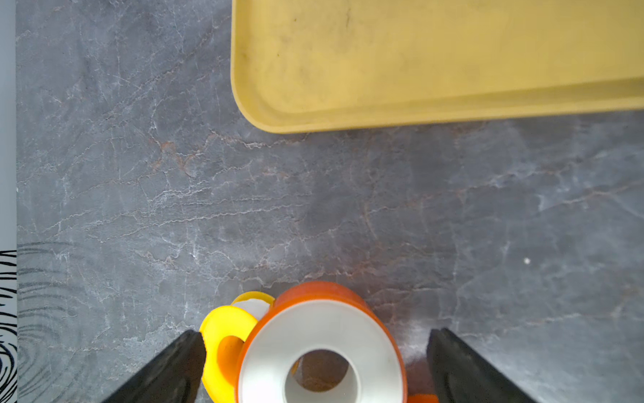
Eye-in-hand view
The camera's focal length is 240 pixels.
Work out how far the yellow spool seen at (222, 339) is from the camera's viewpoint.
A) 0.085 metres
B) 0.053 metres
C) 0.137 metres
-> C
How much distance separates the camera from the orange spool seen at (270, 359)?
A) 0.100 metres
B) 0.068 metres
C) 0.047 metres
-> A
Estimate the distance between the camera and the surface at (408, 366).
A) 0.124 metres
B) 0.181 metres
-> A
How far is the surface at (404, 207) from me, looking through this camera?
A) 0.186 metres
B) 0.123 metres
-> B
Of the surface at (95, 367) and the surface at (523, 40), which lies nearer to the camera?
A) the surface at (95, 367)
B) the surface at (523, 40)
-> B
